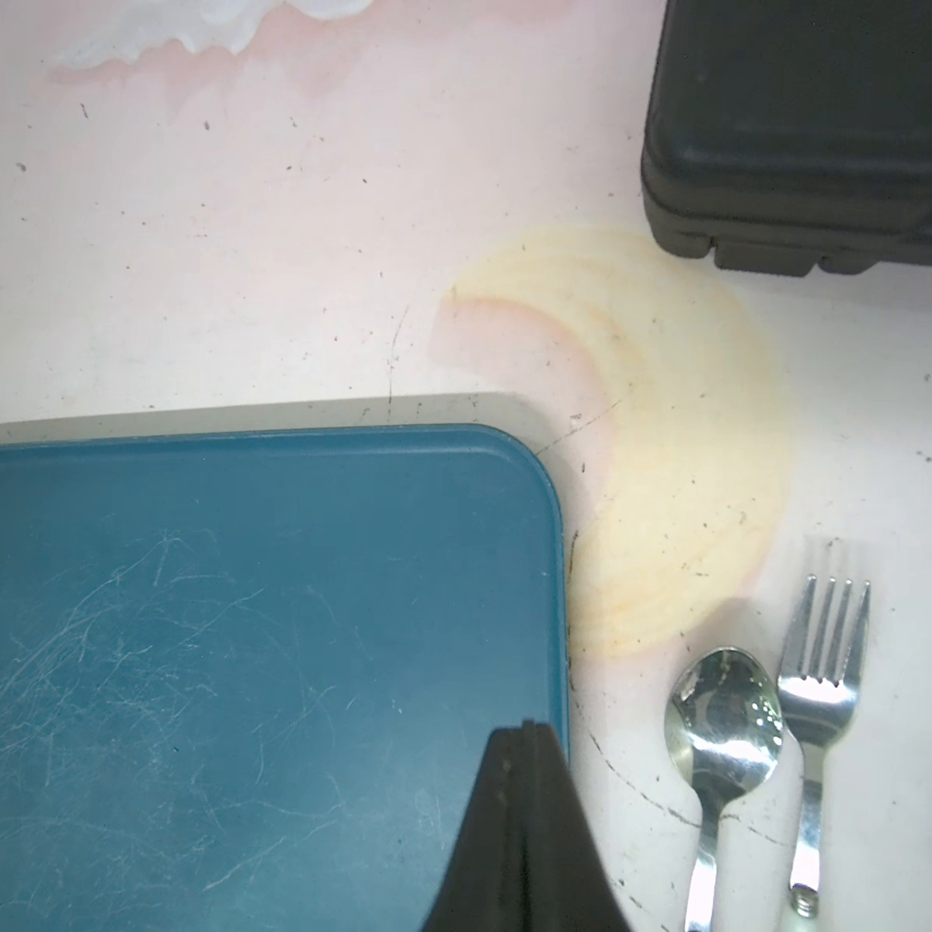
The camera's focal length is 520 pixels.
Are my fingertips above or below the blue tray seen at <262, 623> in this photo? Below.
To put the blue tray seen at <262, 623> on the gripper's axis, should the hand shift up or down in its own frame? Down.
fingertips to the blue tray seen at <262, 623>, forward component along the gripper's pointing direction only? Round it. 11 cm.
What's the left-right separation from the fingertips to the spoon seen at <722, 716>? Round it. Right: 6 cm.
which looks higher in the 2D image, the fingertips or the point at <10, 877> The fingertips.
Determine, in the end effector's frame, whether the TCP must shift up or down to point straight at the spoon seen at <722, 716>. Down.
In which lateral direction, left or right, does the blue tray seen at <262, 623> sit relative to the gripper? Left.
